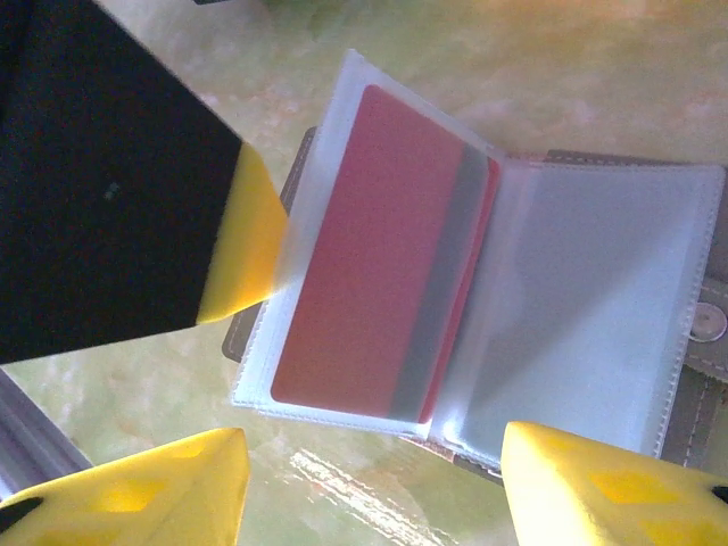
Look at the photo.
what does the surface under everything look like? mottled greenish-beige, marble-like
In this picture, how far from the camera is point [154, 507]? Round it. 6 centimeters
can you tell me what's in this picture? an open card holder with clear plastic sleeves, one with a red card in it, lies on a mottled surface with yellow gripper tips around the edges.
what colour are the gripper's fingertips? yellow
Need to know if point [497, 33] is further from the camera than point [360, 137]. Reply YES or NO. YES
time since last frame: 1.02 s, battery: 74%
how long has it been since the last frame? 1.02 s
